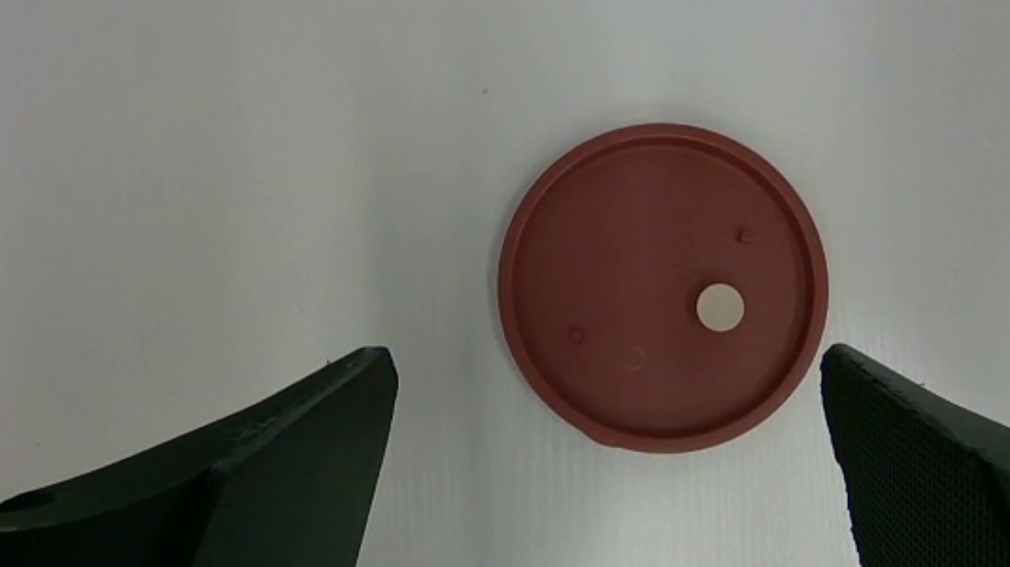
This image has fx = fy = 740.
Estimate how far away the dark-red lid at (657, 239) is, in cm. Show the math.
Real size ~ 14.4 cm
Edge pixels: (647, 124), (677, 452)
Size in pixels = sqrt((677 - 647)**2 + (452 - 124)**2) = 329 px
Distance = focal length * real size / size in pixels = 740 * 14.4 / 329 = 32.4 cm
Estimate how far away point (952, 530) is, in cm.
9.2
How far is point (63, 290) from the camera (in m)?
0.32
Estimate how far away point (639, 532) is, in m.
0.32
